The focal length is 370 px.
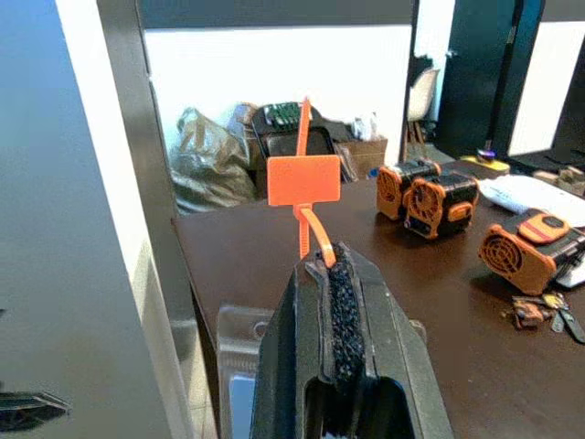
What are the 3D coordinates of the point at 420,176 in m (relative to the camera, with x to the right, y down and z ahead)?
(0.191, -0.057, 0.551)

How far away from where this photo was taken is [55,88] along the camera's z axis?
0.430 m

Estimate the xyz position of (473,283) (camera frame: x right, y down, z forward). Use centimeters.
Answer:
(21.1, 8.1, 43.2)

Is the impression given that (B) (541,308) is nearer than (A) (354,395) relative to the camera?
No

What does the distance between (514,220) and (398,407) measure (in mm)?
412

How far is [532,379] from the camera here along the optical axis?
0.319 metres

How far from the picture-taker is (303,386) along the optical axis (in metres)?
0.066

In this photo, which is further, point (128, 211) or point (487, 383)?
point (128, 211)

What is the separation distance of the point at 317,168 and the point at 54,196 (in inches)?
18.16

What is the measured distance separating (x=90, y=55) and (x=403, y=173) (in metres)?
0.445

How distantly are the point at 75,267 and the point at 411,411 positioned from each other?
0.547 meters

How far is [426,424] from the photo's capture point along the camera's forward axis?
64 mm

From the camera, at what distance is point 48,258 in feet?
1.629

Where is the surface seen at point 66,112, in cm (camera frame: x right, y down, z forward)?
(-27.2, -12.2, 44.2)

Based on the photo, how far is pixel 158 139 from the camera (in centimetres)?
86.4

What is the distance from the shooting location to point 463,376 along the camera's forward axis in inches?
12.72

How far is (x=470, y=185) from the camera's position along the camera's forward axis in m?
0.480

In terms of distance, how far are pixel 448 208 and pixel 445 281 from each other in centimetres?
9.4

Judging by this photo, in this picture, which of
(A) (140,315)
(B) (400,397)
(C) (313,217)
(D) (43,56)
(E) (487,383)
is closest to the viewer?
(B) (400,397)

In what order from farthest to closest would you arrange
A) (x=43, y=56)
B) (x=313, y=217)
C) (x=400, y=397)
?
(x=43, y=56) → (x=313, y=217) → (x=400, y=397)

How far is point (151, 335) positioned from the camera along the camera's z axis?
0.584 m

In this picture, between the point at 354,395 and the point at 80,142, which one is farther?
the point at 80,142

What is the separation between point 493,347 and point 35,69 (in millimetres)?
569
